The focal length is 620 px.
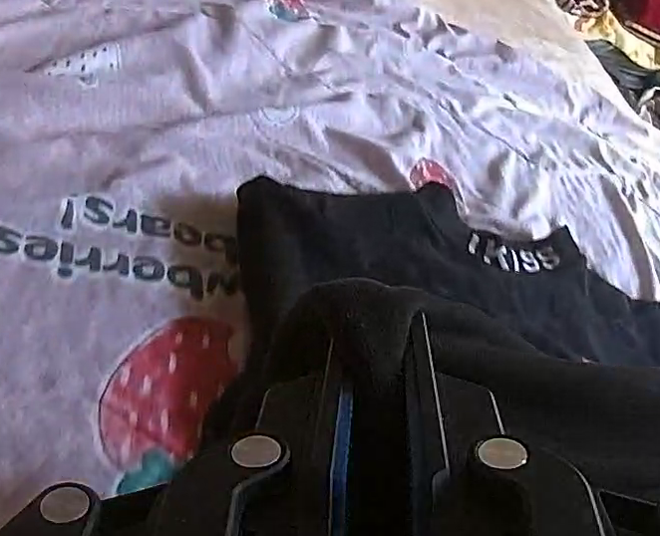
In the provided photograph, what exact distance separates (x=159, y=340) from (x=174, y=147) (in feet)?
0.443

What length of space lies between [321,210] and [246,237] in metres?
0.063

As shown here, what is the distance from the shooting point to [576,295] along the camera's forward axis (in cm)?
45.6

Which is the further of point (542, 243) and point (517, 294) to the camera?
point (542, 243)

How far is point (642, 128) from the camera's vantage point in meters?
0.811

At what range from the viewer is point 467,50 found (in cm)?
68.9

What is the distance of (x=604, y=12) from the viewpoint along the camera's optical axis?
153.9 centimetres

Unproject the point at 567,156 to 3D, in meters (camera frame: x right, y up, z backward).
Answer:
(0.271, 0.123, -0.655)

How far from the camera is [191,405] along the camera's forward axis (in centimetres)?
27.5

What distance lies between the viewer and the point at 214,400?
0.931 ft

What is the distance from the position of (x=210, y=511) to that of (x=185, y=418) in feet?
0.684

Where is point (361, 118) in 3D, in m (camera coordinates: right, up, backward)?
(0.025, 0.123, -0.494)

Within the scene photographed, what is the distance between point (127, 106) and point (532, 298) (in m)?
0.310

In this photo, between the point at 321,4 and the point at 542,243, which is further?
the point at 321,4

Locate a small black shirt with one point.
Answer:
(625,400)

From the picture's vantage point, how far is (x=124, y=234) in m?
0.317

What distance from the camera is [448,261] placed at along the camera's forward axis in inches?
15.90

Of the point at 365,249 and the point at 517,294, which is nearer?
the point at 365,249
